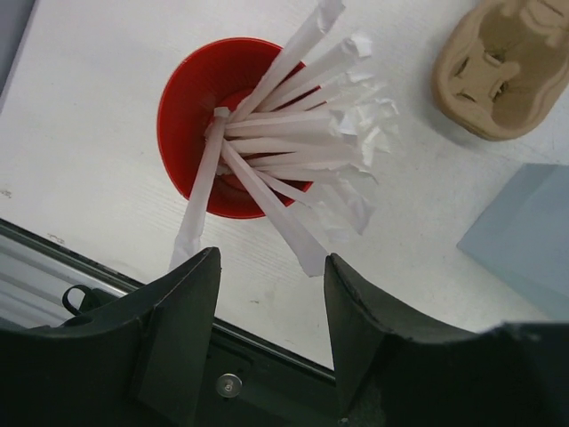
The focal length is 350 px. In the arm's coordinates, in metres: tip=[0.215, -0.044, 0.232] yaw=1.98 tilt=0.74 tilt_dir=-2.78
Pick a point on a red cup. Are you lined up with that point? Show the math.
Red cup: at (224, 70)
Going straight down, the gripper lands at: (272, 202)
Error right in the image ≈ -0.035 m
Error up in the image ≈ 0.106 m
Image right, in the arm's axes = (cos(yaw), sin(yaw)) = (cos(1.98), sin(1.98)) = (-0.398, 0.917)
Image up, in the arm's axes = (-sin(yaw), cos(yaw)) = (-0.917, -0.398)
Move = error right × image right + error up × image up = -0.035 × (-0.398, 0.917) + 0.106 × (-0.917, -0.398) = (-0.083, -0.074) m
New position = tip + move = (0.215, -0.044) + (-0.083, -0.074) = (0.132, -0.118) m
Length of the move = √((-0.083)² + (-0.074)²) = 0.111 m
Lined up (within 0.02 m)? 0.111 ≥ 0.02, so no
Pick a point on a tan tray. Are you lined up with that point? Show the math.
Tan tray: at (500, 75)
Going straight down, the gripper lands at: (272, 202)
Error right in the image ≈ 0.217 m
Error up in the image ≈ 0.125 m
Image right, in the arm's axes = (cos(yaw), sin(yaw)) = (cos(1.98), sin(1.98)) = (-0.398, 0.917)
Image up, in the arm's axes = (-sin(yaw), cos(yaw)) = (-0.917, -0.398)
Move = error right × image right + error up × image up = 0.217 × (-0.398, 0.917) + 0.125 × (-0.917, -0.398) = (-0.201, 0.149) m
New position = tip + move = (0.215, -0.044) + (-0.201, 0.149) = (0.014, 0.105) m
Length of the move = √((-0.201)² + 0.149²) = 0.250 m
Lined up (within 0.02 m)? 0.250 ≥ 0.02, so no
